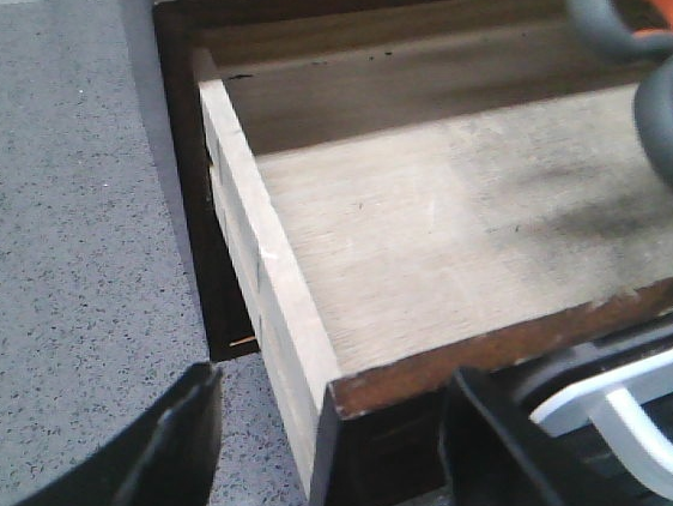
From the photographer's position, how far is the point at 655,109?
16.0 cm

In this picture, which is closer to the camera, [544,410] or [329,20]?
[544,410]

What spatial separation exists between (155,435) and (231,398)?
250 millimetres

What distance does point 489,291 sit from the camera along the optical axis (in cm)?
23.8

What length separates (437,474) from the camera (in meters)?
0.171

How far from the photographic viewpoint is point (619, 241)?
0.854 ft

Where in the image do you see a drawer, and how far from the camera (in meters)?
(432,227), 0.259 meters

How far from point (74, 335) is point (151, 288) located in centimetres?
5.1

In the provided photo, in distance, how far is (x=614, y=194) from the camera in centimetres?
28.1

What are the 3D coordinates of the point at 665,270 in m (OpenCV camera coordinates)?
(0.138, 0.007, 0.251)

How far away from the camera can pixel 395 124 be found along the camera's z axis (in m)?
0.303

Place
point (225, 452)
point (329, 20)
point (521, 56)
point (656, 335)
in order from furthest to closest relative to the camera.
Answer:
point (521, 56), point (225, 452), point (329, 20), point (656, 335)

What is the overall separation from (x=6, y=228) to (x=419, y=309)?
31.1 centimetres

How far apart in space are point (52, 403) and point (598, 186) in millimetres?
300

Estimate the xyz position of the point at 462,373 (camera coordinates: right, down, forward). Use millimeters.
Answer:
(23, 22, 110)

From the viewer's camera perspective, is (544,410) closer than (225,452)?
Yes

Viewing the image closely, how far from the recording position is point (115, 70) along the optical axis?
0.547 meters

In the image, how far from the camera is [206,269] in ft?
0.927
